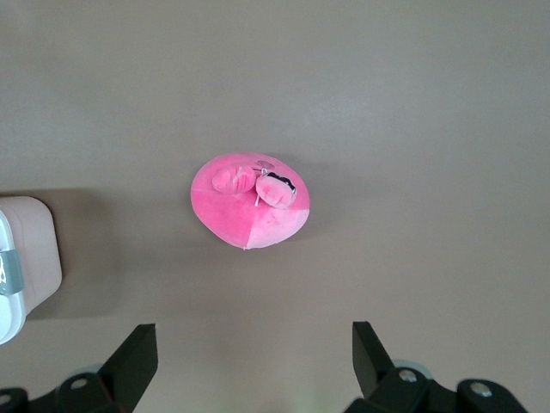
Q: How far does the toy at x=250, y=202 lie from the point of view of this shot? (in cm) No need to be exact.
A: Roughly 46 cm from the viewpoint.
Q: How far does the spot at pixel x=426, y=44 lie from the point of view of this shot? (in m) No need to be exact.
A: It's 0.55 m away.
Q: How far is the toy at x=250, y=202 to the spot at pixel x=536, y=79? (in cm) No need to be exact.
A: Approximately 53 cm.
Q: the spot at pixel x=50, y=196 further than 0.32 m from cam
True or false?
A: True.
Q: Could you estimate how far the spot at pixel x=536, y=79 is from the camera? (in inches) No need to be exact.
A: Its depth is about 22 in.
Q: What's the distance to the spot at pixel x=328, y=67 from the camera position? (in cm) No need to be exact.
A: I'd estimate 56 cm.
